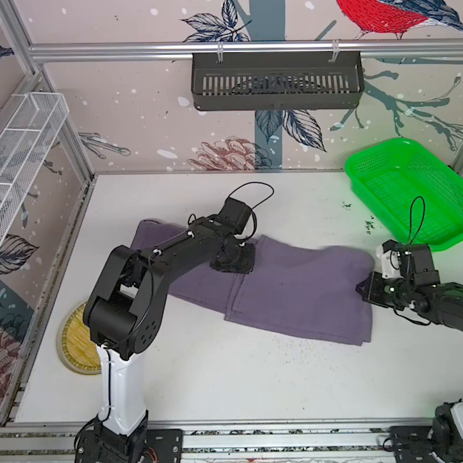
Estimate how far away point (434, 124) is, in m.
1.17
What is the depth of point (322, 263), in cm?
97.5
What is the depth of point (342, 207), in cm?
115.2
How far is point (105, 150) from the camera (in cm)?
124.1
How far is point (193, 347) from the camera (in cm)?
89.1
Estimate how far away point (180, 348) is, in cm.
89.3
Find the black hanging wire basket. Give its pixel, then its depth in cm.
(221, 81), 97.3 cm
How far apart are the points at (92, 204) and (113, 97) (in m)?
0.33
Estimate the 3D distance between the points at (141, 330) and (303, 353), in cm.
46.8
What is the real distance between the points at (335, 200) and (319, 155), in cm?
17.7
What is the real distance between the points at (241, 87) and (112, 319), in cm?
76.4
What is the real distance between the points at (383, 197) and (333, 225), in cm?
19.8
